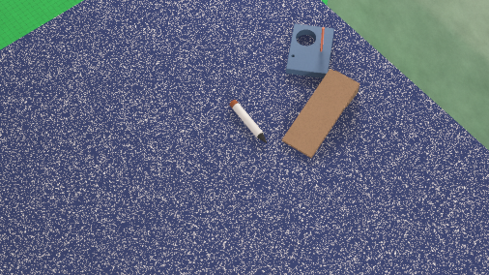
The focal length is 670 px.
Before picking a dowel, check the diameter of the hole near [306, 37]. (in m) Approx. 0.037 m
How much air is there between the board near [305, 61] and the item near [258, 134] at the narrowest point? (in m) Approx. 0.108 m
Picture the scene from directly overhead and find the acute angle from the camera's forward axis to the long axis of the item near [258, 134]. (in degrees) Approx. 31 degrees
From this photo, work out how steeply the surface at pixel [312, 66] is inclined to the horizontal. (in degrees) Approx. 1 degree
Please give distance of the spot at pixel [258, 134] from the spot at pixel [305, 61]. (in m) Approx. 0.171 m
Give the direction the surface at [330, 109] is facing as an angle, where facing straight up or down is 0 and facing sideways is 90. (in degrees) Approx. 12 degrees
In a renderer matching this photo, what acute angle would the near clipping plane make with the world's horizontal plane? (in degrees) Approx. 30 degrees
